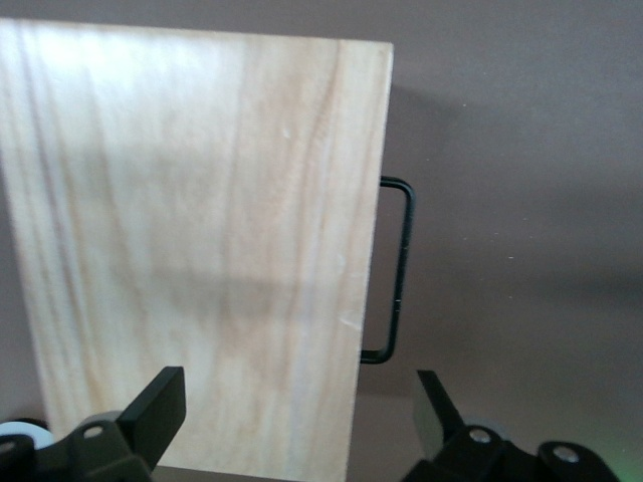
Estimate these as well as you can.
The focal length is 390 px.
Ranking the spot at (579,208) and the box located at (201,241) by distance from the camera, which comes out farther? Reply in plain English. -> The spot at (579,208), it's more distant.
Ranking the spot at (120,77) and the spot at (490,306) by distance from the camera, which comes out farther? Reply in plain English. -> The spot at (490,306), it's more distant.
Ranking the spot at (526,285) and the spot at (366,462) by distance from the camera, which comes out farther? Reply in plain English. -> The spot at (366,462), it's more distant.
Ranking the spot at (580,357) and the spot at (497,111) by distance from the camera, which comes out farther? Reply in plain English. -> The spot at (580,357), it's more distant.
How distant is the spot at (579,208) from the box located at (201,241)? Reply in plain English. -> Around 42.8cm, point to point.
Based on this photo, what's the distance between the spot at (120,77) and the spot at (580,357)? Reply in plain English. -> Best guess: 59.5cm.
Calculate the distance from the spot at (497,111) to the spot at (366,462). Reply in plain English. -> About 51.6cm, straight-line.
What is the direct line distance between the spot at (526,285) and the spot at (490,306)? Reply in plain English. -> That's roughly 5.1cm.
